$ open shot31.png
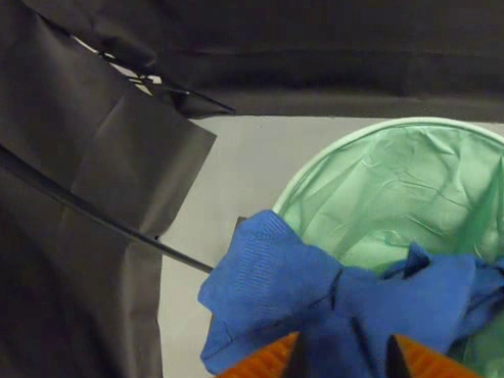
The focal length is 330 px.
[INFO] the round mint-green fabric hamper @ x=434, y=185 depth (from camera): 43.6 cm
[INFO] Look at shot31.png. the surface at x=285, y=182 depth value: 84.0 cm
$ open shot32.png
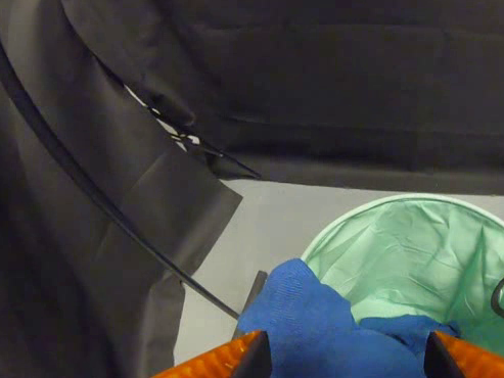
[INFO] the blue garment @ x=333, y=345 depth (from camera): 32.2 cm
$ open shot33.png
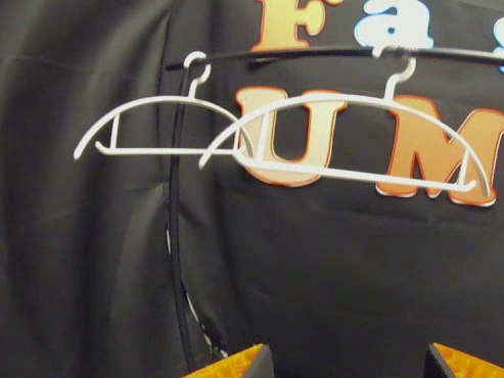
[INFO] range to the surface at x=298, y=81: 85.4 cm
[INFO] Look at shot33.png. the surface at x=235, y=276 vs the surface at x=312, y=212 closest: the surface at x=312, y=212
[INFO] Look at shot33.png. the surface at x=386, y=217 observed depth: 84.8 cm
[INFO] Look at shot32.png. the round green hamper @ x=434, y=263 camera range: 53.6 cm
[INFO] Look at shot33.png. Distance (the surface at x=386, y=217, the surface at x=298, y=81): 49.8 cm
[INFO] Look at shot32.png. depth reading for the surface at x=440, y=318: 57.9 cm
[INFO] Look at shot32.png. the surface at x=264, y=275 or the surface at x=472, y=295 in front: the surface at x=472, y=295
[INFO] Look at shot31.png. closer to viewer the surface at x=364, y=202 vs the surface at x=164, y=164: the surface at x=364, y=202
